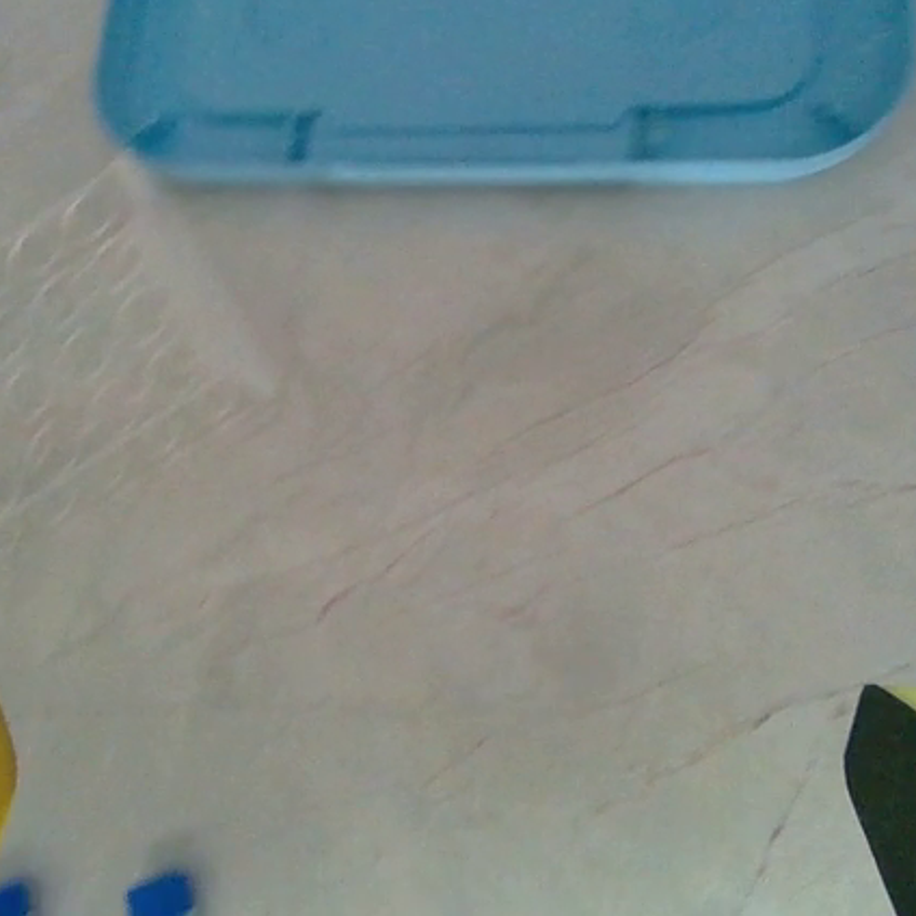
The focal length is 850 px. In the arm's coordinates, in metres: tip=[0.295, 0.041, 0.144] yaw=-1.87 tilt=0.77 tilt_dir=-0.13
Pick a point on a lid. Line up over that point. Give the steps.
Lid: at (299, 33)
Where the gripper would land: (514, 698)
Error right in the image ≈ -0.060 m
Error up in the image ≈ 0.207 m
Image right, in the arm's axes = (cos(yaw), sin(yaw)) = (cos(-1.87), sin(-1.87)) = (-0.295, -0.956)
Image up, in the arm's axes = (-sin(yaw), cos(yaw)) = (0.956, -0.295)
Move = error right × image right + error up × image up = -0.060 × (-0.295, -0.956) + 0.207 × (0.956, -0.295) = (0.216, -0.004) m
Goal = tip + move = (0.295, 0.041) + (0.216, -0.004) = (0.511, 0.037) m
Length of the move = √(0.216² + (-0.004)²) = 0.216 m
Lined up to begin with (within 0.02 m)? 0.216 ≥ 0.02, so no
